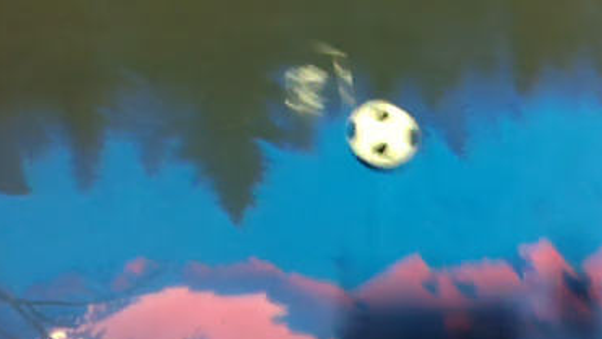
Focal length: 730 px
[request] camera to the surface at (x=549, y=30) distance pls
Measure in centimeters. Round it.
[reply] 42 cm
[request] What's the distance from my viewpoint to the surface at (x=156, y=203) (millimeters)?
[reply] 430 mm
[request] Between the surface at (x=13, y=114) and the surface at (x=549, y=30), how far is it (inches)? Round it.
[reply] 12 in
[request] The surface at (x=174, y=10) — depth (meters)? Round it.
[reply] 0.43 m
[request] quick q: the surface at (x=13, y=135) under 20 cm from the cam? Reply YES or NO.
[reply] NO
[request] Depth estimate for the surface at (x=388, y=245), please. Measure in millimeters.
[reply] 422 mm
